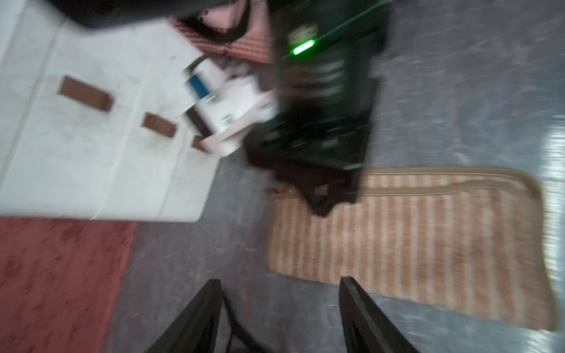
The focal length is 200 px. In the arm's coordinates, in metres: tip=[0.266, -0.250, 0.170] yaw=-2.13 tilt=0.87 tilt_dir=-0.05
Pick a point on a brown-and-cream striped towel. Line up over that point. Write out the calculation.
Brown-and-cream striped towel: at (436, 239)
Spot straight below the gripper: (350, 254)
Error right in the image ≈ 0.085 m
Error up in the image ≈ 0.018 m
Image right, in the arm's axes = (cos(yaw), sin(yaw)) = (cos(-2.13), sin(-2.13)) = (-0.531, -0.848)
Image up, in the arm's axes = (-sin(yaw), cos(yaw)) = (0.848, -0.531)
Move = error right · image right + error up · image up = 0.085 · (-0.531, -0.848) + 0.018 · (0.848, -0.531) = (-0.030, -0.082) m
Target = tip + move = (0.266, -0.250) + (-0.030, -0.082) = (0.236, -0.332) m
Distance to move = √((-0.030)² + (-0.082)²) = 0.087 m
Lined up before the move (within 0.02 m)? 0.087 ≥ 0.02, so no
